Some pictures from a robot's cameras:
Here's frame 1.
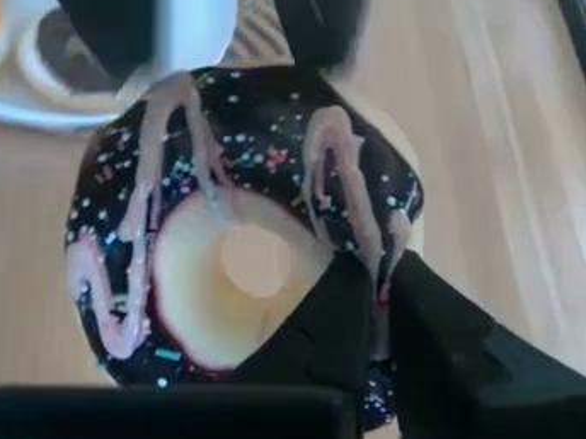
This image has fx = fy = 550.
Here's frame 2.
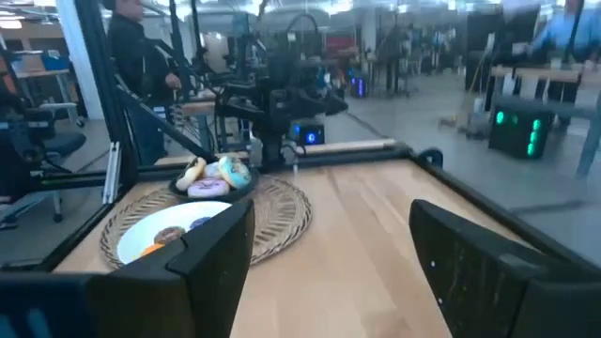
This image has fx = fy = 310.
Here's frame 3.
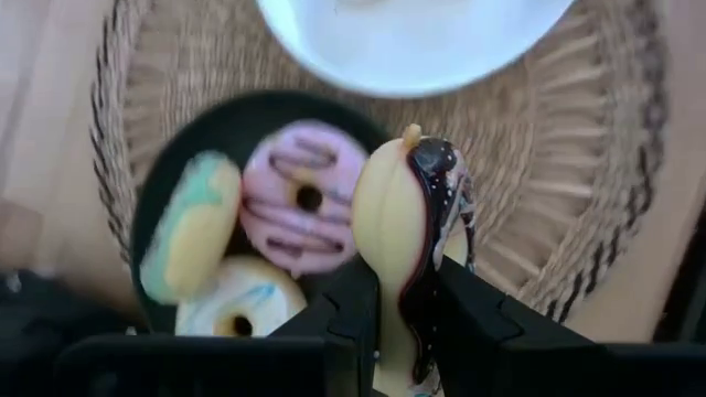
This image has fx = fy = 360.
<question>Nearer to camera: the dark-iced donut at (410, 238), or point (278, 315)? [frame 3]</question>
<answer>The dark-iced donut at (410, 238).</answer>
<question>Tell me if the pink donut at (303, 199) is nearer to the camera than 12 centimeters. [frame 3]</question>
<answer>No.</answer>
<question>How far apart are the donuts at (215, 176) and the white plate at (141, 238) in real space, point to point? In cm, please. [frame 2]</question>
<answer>21.6 centimeters.</answer>
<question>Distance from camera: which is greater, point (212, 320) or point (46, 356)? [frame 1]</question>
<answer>Point (46, 356).</answer>
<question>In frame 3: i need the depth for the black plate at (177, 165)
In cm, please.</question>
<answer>22.7 centimeters.</answer>
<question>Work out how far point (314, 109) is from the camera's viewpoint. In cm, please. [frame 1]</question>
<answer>10.5 centimeters.</answer>
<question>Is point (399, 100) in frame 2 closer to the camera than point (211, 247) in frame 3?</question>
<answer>No.</answer>
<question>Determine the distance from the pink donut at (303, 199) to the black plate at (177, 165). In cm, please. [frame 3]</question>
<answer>8.8 centimeters.</answer>
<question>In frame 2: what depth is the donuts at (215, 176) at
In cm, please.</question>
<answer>67.1 centimeters.</answer>
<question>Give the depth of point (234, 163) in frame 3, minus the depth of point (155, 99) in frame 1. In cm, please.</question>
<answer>11.6 centimeters.</answer>
